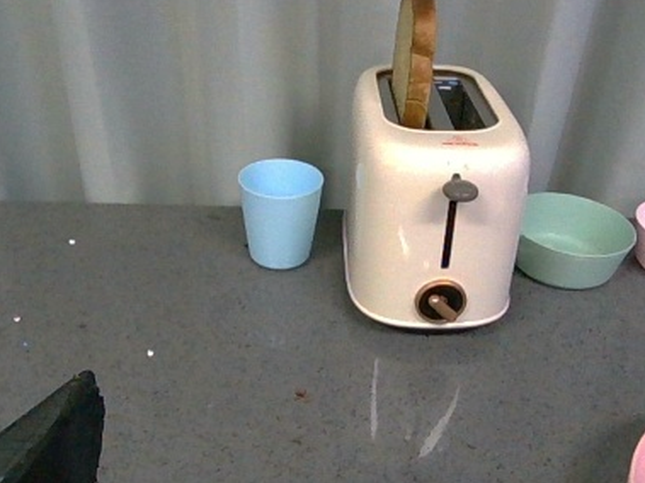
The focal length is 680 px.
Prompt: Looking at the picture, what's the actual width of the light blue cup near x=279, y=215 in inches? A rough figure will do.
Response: 3 in

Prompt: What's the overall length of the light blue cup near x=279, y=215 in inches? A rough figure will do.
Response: 4 in

